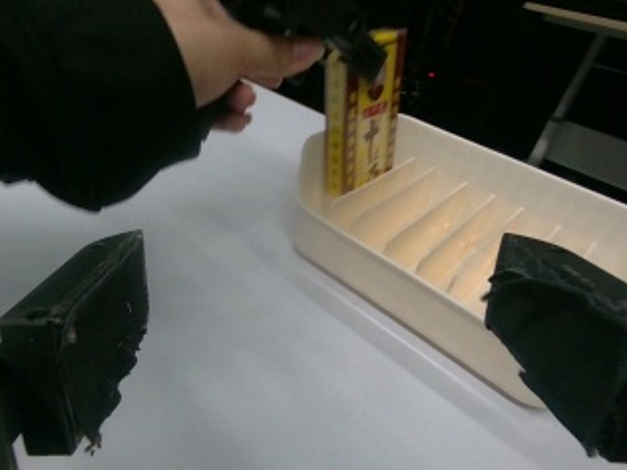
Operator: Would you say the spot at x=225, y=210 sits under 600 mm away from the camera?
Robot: Yes
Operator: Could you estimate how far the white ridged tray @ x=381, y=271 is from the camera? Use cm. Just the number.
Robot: 30.1
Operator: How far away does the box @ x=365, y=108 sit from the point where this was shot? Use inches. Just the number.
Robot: 12.3
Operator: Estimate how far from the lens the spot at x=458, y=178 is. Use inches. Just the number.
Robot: 15.0
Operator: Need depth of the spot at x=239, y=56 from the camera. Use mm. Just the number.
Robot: 205
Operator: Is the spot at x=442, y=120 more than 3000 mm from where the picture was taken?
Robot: No
